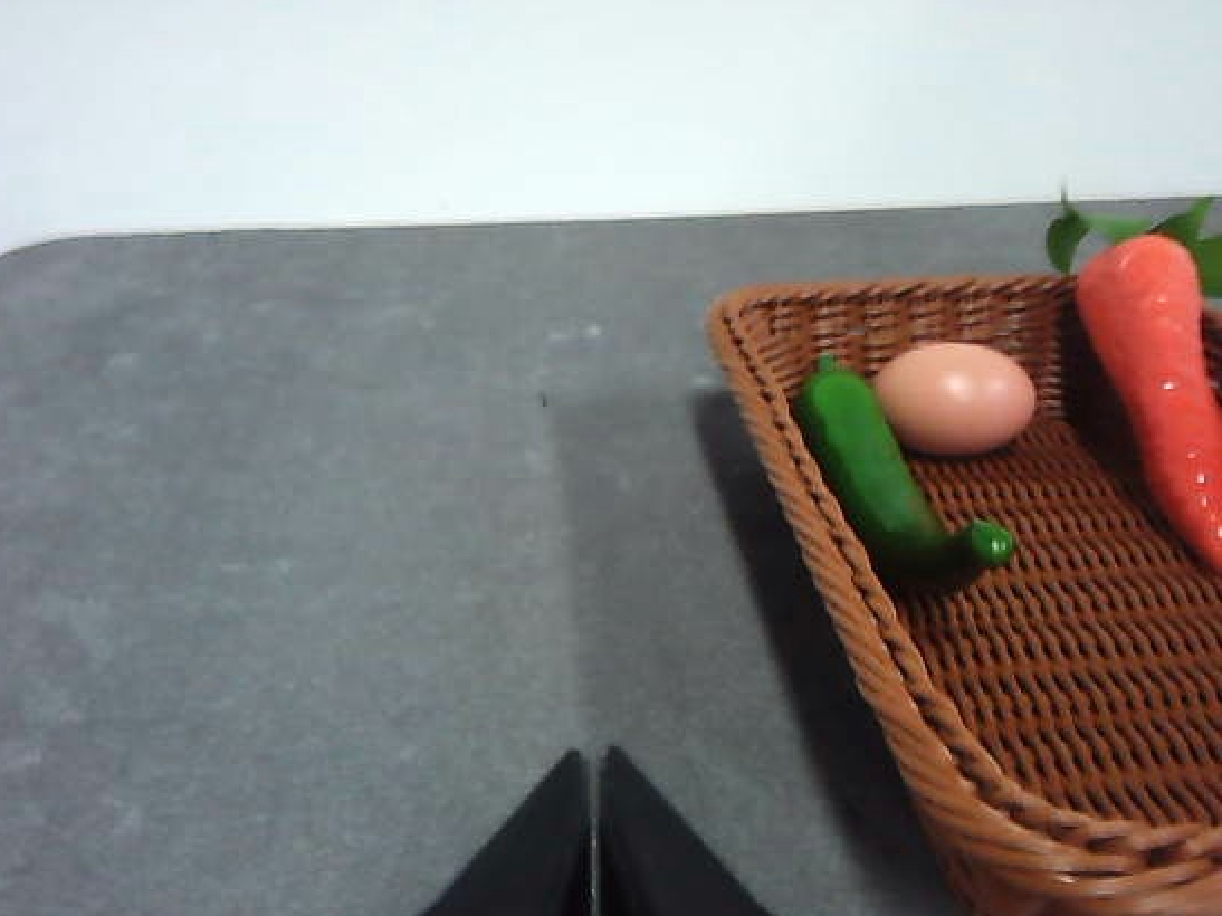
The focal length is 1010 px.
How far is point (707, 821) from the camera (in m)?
0.267
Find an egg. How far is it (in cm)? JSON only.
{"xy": [952, 398], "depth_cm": 37.9}
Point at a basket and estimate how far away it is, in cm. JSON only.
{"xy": [939, 733], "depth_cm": 20.4}
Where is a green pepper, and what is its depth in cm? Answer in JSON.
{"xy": [883, 468], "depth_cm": 34.2}
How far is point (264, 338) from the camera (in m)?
0.542
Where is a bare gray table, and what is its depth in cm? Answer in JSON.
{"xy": [266, 575], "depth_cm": 36.1}
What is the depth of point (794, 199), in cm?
73.2
